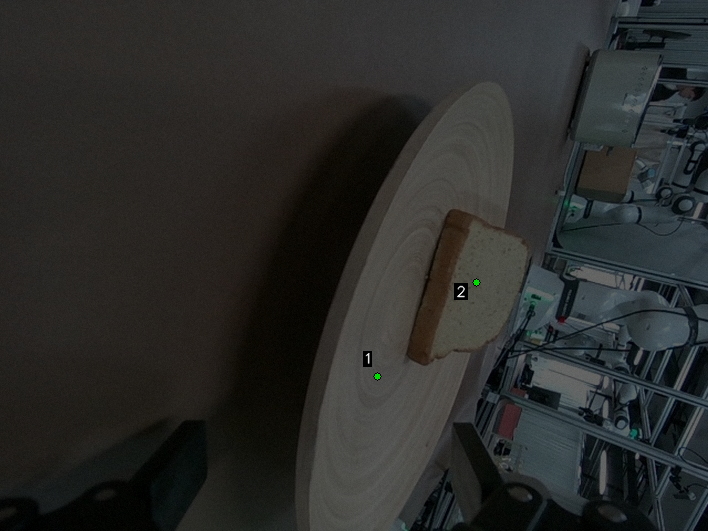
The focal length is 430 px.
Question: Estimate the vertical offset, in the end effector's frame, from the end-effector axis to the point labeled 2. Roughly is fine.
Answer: Up 4 centimeters

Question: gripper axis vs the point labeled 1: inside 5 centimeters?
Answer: Yes

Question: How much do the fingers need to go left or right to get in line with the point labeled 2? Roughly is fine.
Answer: Right 10 centimeters

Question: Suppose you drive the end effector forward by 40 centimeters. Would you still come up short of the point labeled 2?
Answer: No

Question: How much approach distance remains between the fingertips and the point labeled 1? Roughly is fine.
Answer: 11 centimeters

